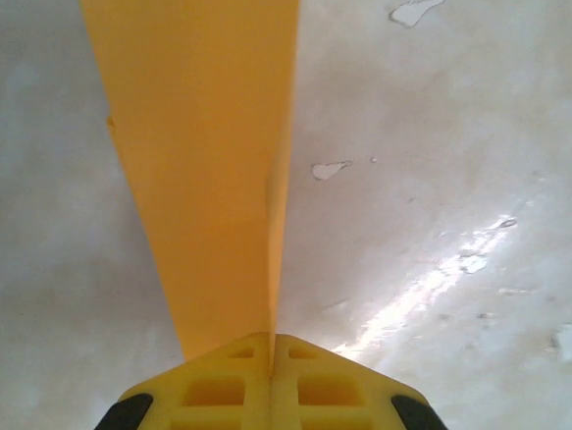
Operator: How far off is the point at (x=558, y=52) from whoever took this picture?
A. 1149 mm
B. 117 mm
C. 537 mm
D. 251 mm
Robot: B.
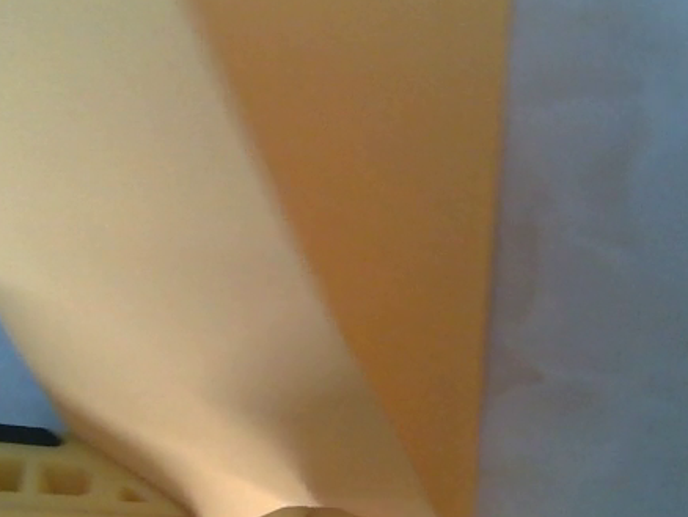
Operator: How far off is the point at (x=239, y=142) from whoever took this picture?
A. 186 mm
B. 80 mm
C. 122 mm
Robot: B.
